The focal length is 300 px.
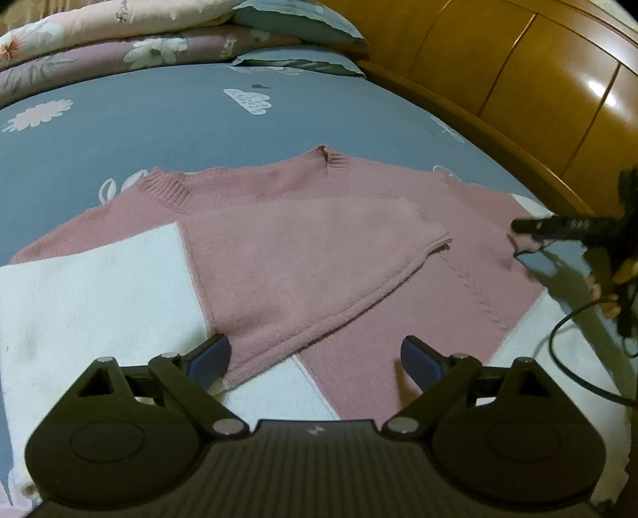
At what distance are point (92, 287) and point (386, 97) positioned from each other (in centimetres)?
75.4

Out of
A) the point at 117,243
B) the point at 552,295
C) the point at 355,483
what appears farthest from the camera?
the point at 552,295

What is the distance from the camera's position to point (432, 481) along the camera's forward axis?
4.0cm

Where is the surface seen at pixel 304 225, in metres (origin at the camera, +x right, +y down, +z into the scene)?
(-0.009, -0.032, 0.222)

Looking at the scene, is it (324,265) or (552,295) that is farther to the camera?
(552,295)

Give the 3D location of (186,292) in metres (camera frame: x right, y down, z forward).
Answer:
(-0.074, 0.014, 0.158)

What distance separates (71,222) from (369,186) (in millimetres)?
273

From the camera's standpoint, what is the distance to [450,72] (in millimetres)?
598

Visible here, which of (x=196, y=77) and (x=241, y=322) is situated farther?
(x=196, y=77)

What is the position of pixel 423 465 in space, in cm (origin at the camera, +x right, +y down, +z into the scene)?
(2.1, 3.8, 4.5)

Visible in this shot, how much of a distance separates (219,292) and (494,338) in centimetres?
19.8

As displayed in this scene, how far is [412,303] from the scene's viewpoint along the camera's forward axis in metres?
0.197

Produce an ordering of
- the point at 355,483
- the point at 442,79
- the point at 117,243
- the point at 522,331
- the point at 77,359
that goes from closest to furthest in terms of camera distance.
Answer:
the point at 355,483
the point at 77,359
the point at 117,243
the point at 522,331
the point at 442,79

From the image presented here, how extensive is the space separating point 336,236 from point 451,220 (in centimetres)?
14.3

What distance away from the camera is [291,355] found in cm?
15.0

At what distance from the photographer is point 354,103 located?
53.0 centimetres

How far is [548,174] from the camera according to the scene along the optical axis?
0.477 m

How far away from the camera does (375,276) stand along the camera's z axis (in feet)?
0.665

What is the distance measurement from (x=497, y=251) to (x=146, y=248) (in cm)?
31.6

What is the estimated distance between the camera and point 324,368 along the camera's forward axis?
150mm

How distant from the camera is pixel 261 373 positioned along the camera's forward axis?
0.458 ft

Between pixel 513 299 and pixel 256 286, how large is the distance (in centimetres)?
22.4

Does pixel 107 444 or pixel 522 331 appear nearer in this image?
pixel 107 444
